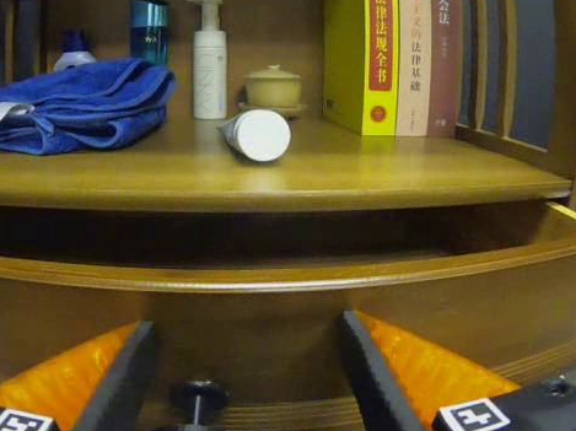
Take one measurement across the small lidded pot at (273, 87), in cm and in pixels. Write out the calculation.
True span ≈ 7.6 cm
Opposite edges: (243, 81), (301, 96)
Span in the image = √((301 - 243)² + (96 - 81)²) = 60 px
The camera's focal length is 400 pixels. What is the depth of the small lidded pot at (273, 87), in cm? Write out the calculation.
Depth = focal length × true span / span in the image = 400 × 7.6 / 60 = 50.7 cm
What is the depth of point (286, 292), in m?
0.139
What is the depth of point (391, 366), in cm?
10.2
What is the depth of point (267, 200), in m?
0.232
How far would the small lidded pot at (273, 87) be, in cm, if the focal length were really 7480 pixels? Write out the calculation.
Depth = focal length × true span / span in the image = 7480 × 7.6 / 60 = 947.5 cm
